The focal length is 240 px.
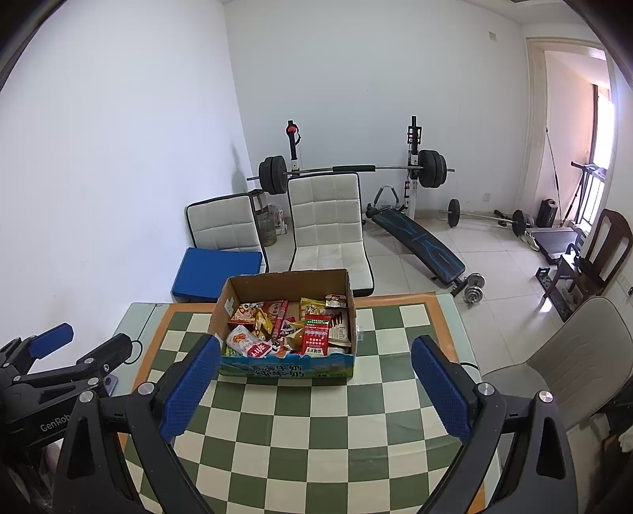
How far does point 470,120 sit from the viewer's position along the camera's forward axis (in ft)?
6.101

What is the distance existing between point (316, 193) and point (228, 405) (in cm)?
123.1

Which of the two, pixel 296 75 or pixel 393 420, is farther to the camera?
pixel 296 75

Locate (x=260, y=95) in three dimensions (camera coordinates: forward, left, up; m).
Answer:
(1.792, 0.494, 1.559)

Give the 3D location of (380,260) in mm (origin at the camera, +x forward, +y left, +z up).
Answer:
(2133, -591, 49)

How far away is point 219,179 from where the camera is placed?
1675 mm

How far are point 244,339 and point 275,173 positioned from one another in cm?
160.4

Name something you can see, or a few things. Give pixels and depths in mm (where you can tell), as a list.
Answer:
- grey chair (570, 367)
- open cardboard box (290, 283): 711 mm
- green-and-white checkered table (316, 426): 458 mm

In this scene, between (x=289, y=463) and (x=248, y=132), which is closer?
(x=289, y=463)

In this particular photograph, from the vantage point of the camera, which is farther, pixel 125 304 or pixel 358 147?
pixel 358 147

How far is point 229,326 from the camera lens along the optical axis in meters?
0.665

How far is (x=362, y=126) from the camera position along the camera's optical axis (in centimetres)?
201.1

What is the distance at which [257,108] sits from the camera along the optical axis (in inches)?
73.86

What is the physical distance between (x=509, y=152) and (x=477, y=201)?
804 millimetres

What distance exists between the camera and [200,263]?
128.6 centimetres

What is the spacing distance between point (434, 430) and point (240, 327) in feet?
1.852

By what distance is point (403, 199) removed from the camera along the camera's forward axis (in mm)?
2468

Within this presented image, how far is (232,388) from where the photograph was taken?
21.53 inches
